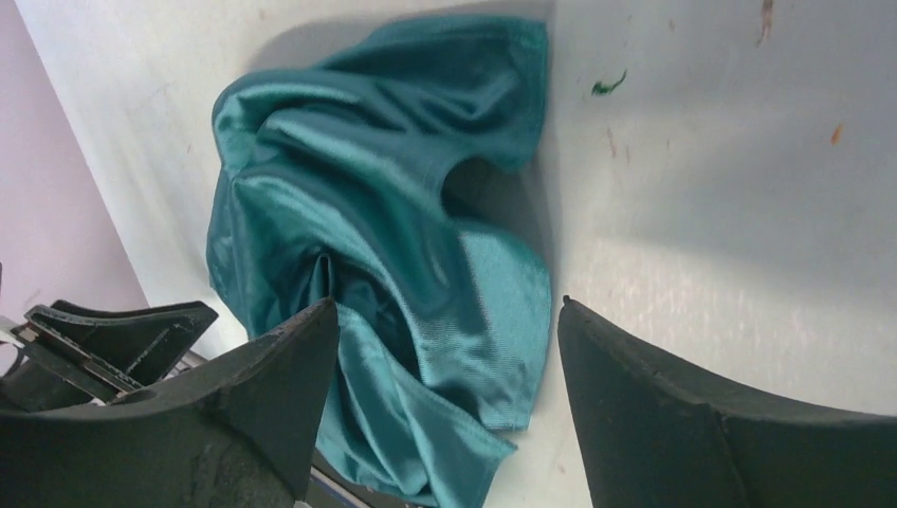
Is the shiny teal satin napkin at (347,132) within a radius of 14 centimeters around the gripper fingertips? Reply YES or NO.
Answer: YES.
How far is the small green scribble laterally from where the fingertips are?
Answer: Close to 5.0 centimeters right.
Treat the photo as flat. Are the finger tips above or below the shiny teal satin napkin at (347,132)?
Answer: In the photo, the finger tips are below the shiny teal satin napkin at (347,132).
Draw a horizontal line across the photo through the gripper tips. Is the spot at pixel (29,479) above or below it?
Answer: In the photo, the spot at pixel (29,479) is below the gripper tips.
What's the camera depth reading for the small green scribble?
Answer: Somewhere near 14.9 centimeters.
